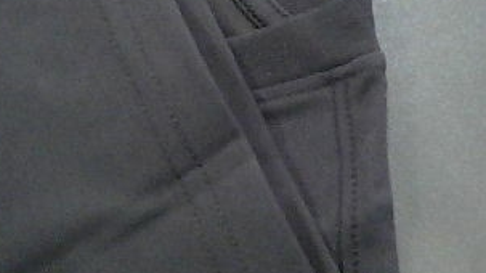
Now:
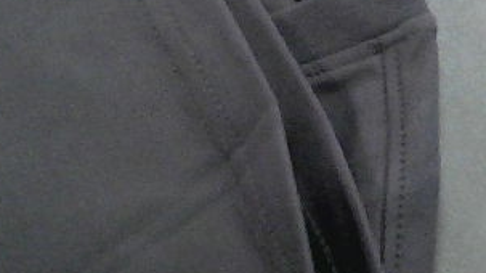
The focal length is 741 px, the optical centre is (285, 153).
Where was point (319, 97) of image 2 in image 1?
[269, 123]
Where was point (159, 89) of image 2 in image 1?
[120, 104]
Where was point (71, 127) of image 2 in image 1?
[32, 139]
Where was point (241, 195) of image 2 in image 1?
[193, 213]
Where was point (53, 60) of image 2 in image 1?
[19, 71]
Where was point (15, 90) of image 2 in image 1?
out of view
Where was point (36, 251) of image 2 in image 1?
out of view
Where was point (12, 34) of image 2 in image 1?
out of view
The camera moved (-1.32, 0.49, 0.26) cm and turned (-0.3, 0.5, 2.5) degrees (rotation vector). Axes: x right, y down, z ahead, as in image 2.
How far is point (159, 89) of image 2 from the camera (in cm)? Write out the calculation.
Match in image 1: (120, 104)
Lens distortion: small
With the camera's turn undone = (120, 104) rotated by (0.3, -0.5, -2.5) degrees = (111, 107)
Parallax in x = 111 - 159 = -48 px
Pixels from centre = 111 - 285 = -174 px
Depth = (focal length * move right - pixels from centre * move ahead) / parallax = (741 * (-1.32) - (-174) * 0.26) / (-48) = (-978.12 - (-45.24)) / (-48) = -932.88 / (-48) = 19.4 cm
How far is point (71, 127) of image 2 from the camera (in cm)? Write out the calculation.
Match in image 1: (32, 139)
Lens distortion: small
With the camera's turn undone = (32, 139) rotated by (0.3, -0.5, -2.5) degrees = (24, 146)
Parallax in x = 24 - 71 = -47 px
Pixels from centre = 24 - 285 = -261 px
Depth = (focal length * move right - pixels from centre * move ahead) / parallax = (741 * (-1.32) - (-261) * 0.26) / (-47) = (-978.12 - (-67.86)) / (-47) = -910.26 / (-47) = 19.4 cm
